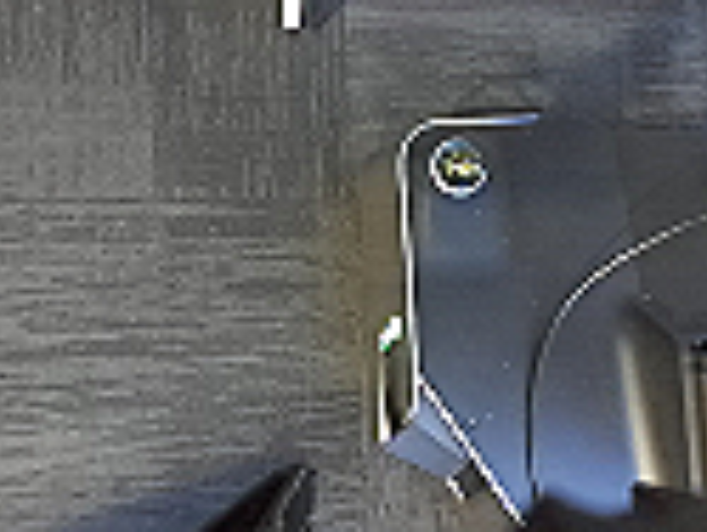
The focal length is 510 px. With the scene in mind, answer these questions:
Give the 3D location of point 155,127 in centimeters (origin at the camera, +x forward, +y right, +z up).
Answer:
(70.4, -26.9, 18.8)

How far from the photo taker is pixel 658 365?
16.79 inches

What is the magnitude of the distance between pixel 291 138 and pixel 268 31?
161mm

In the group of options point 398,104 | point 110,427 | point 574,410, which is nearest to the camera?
point 574,410

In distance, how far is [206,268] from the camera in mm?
694

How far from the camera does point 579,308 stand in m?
0.460

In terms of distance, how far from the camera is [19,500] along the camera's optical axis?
62.7 centimetres

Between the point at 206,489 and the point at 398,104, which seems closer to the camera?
the point at 206,489

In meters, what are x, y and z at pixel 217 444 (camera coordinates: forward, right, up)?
(0.671, -0.179, -0.236)

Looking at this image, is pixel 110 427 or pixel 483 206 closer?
pixel 483 206

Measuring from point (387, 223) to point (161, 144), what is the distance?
0.378 m

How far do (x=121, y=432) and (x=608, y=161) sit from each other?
2.160 feet

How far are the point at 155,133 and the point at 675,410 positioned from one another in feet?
2.242

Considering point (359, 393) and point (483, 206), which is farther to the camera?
point (359, 393)

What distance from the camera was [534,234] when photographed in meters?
0.473

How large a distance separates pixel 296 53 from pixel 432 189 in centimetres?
39.8

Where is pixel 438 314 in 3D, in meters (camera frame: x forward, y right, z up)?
(0.441, 0.075, -0.042)

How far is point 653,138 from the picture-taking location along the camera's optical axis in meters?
0.572

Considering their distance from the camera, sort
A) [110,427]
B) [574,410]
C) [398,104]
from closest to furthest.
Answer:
[574,410] → [110,427] → [398,104]

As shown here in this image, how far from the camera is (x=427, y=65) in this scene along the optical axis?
0.778m

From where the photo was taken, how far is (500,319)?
44.7 centimetres

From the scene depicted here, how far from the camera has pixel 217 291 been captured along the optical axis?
69.4 centimetres

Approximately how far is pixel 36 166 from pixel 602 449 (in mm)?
732
